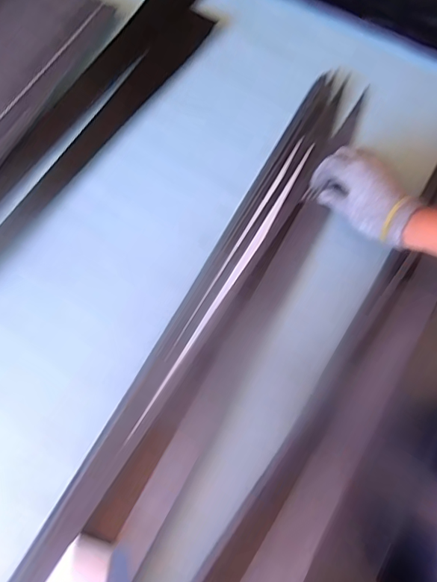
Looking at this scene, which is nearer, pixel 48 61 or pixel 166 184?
pixel 166 184

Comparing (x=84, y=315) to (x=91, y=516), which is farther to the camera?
(x=84, y=315)

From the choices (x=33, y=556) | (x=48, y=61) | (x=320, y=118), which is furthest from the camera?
(x=48, y=61)

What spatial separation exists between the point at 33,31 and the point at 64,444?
562mm

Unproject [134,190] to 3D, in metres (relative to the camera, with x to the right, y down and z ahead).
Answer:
(-0.104, -0.129, 0.579)

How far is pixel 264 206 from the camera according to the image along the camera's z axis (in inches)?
22.29

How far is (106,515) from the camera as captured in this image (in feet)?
1.61

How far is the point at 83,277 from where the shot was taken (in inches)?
22.30

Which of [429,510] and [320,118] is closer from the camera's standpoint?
[320,118]

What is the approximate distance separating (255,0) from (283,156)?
23.4 cm

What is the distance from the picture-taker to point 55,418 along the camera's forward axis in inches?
21.40

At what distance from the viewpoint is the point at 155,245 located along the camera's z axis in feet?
1.87

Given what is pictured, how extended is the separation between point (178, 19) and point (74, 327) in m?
0.44

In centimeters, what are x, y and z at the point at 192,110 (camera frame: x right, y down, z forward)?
(-3.2, -23.7, 58.9)

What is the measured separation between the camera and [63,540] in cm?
46.9

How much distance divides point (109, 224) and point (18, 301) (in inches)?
5.54

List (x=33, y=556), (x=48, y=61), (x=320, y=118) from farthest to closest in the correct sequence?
(x=48, y=61)
(x=320, y=118)
(x=33, y=556)

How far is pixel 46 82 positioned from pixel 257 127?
326 millimetres

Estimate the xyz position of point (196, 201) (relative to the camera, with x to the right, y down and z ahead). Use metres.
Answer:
(-0.025, -0.114, 0.572)

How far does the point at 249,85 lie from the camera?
1.964ft

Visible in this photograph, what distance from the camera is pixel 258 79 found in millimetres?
599

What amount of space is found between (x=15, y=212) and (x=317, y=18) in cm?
46.9

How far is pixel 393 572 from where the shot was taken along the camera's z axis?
0.67m
